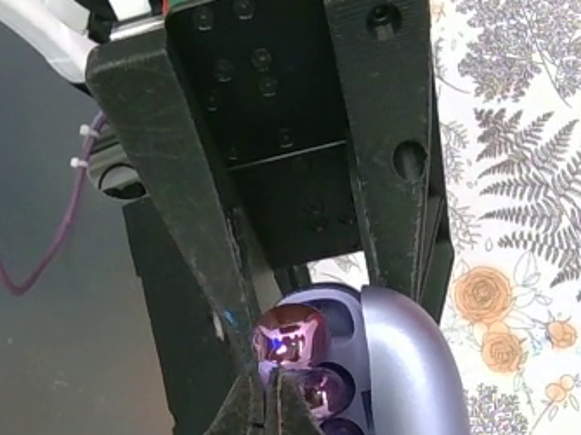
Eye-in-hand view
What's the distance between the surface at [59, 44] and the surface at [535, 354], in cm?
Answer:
roughly 35.7 cm
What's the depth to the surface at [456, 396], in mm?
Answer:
roughly 145 mm
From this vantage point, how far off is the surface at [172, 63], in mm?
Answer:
roughly 163 mm
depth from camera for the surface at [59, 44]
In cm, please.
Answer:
roughly 40.9 cm
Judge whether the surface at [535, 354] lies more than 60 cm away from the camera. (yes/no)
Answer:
no
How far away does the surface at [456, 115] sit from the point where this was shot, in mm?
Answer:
roughly 516 mm
